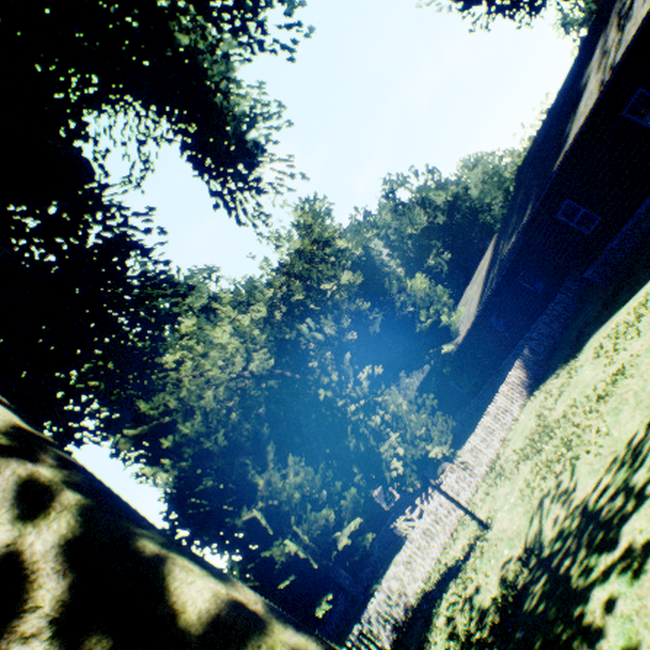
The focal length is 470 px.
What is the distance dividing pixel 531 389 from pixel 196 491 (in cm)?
2121

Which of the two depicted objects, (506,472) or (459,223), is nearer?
(506,472)

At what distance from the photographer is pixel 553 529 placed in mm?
9367

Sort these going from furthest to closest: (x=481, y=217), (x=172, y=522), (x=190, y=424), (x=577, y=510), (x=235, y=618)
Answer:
(x=172, y=522) → (x=481, y=217) → (x=190, y=424) → (x=577, y=510) → (x=235, y=618)

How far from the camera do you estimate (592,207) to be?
1777 cm

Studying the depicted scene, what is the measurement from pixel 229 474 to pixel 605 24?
30774mm

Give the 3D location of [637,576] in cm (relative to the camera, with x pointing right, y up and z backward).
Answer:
(379, -303, -549)

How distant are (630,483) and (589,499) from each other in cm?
151

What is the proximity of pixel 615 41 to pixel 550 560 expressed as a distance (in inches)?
609

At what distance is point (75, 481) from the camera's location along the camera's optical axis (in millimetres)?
3146

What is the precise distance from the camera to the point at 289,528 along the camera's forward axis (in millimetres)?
30147

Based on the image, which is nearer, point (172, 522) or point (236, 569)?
point (236, 569)

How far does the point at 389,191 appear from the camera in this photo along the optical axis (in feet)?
160

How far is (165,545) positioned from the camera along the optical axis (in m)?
2.89

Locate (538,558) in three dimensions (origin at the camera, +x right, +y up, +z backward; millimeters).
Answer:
(4301, -4657, -9279)

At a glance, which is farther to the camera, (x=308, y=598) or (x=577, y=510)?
(x=308, y=598)

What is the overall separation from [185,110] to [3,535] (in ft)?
60.2

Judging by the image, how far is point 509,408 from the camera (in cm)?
2030

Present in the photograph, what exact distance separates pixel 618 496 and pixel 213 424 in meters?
26.8

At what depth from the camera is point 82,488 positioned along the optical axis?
3.09 metres

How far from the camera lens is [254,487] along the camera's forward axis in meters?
31.3

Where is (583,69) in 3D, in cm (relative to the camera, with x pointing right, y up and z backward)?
(1019, 1010, -1673)

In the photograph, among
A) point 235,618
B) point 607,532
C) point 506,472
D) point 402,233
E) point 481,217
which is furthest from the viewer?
point 481,217
